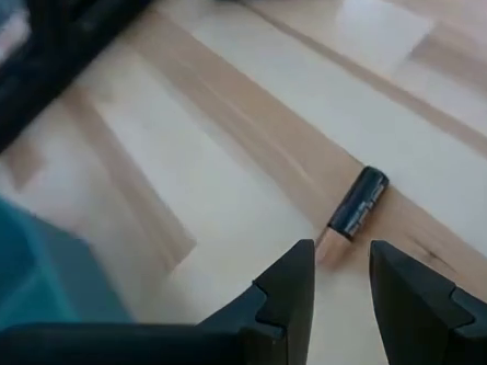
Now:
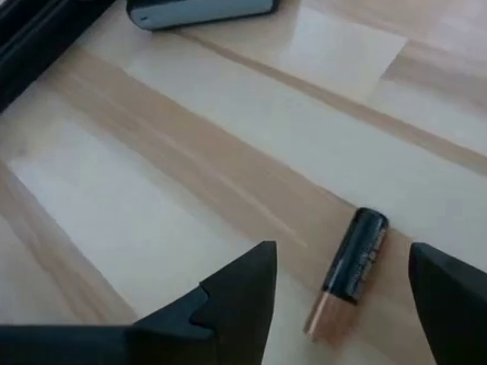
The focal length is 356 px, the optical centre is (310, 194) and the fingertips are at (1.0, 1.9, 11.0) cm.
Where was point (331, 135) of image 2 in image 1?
[355, 104]
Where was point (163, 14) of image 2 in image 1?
out of view
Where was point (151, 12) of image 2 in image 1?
out of view
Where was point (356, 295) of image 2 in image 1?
[352, 233]
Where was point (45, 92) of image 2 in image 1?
[125, 46]
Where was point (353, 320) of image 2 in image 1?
[348, 252]
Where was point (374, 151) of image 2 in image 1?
[388, 121]
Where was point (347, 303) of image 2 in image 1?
[345, 238]
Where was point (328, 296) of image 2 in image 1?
[331, 231]
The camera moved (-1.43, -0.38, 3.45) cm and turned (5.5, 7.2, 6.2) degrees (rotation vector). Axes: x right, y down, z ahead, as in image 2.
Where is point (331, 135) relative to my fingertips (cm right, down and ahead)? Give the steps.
Match in image 1: (355, 104)
Lens distortion: small
Corrected for the turn = (355, 104) rotated by (-5.5, -7.2, -6.2) degrees = (302, 138)
Parallax in x = 302 - 331 = -29 px
Pixels from centre = 302 - 310 = -8 px
Depth = (focal length * move right - pixels from centre * move ahead) / parallax = (356 * (-1.43) - (-8) * 3.45) / (-29) = (-509.08 - (-27.6)) / (-29) = -481.48 / (-29) = 16.6 cm
Right of the camera = (x - centre x) * depth / focal length = (331 - 310) * 16.6 / 356 = 1.0 cm
Down from the camera = (y - centre y) * depth / focal length = (135 - 194) * 16.6 / 356 = -2.8 cm
From the fingertips = (right, down, depth) - fingertips = (1.0, -2.8, 16.6) - (1.0, 1.9, 11.0) = (0.0, -4.7, 5.6) cm
Is that point where the fingertips would close? no
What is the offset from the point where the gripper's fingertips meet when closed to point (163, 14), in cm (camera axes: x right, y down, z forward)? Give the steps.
Match in image 1: out of view, so can't triangulate
Depth by eye ~ 23.7 cm
Right of the camera ~ -9.9 cm
Down from the camera ~ -12.1 cm
From the fingertips = (right, down, depth) - fingertips = (-9.9, -12.1, 23.7) - (1.0, 1.9, 11.0) = (-10.9, -14.0, 12.7) cm
Is that point where the fingertips would close? no
